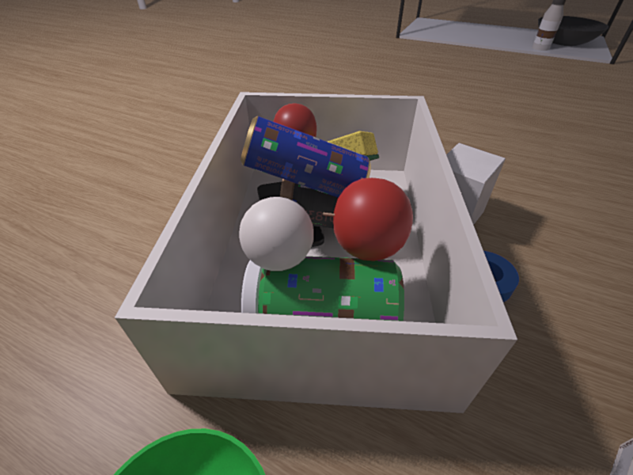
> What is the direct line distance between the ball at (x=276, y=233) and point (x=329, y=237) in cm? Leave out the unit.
19.2
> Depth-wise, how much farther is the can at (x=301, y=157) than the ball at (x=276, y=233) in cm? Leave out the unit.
8.6
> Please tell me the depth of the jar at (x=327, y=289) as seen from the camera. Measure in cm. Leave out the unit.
30.5
